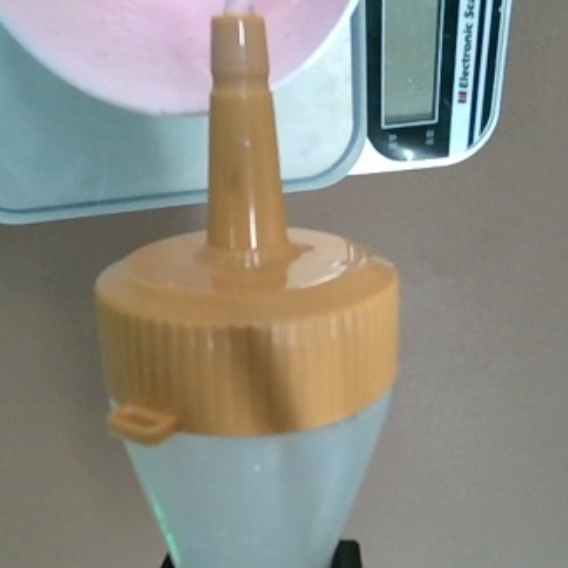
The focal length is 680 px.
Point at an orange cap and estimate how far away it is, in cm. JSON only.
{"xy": [245, 325], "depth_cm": 9.6}
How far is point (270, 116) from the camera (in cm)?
10.9
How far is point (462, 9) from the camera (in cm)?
22.9
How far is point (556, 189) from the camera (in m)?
0.300
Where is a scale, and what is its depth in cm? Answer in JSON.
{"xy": [401, 95], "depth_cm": 24.5}
